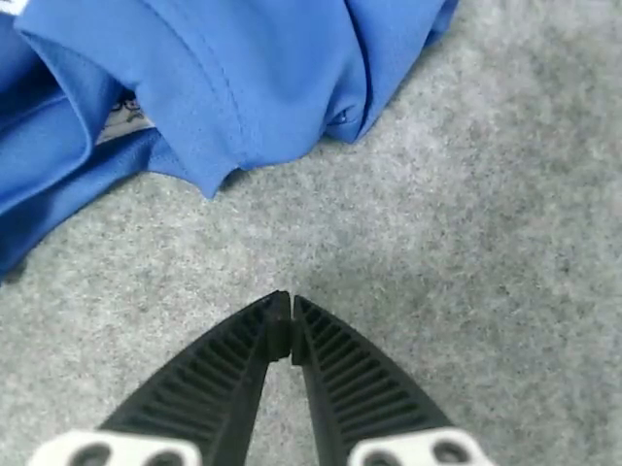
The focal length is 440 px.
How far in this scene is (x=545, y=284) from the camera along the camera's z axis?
0.13m

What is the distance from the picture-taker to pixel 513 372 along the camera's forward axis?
132 millimetres

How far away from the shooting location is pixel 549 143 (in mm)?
138

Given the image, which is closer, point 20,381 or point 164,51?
point 164,51

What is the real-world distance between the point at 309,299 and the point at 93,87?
84 millimetres

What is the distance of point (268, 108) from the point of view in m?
0.12

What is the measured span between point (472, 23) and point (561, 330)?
10.0 centimetres

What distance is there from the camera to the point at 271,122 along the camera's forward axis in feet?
0.39

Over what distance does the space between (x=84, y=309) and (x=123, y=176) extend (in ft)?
0.15

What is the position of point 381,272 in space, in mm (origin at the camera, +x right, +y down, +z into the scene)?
(19, 12, 137)

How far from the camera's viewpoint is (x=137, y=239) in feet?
0.47

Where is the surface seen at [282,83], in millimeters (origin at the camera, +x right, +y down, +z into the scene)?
(-10, -39, 115)

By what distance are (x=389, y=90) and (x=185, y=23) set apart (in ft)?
0.20

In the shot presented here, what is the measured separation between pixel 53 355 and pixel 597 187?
0.588ft

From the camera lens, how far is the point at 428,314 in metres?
0.14

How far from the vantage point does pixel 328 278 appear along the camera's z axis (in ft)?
0.45

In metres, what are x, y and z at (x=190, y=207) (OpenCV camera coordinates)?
(-0.042, -0.009, 0.143)

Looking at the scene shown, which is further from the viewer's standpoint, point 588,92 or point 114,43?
point 588,92

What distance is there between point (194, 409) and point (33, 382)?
9.0 cm

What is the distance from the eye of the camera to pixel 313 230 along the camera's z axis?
0.459ft

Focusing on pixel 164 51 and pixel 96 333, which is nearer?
pixel 164 51
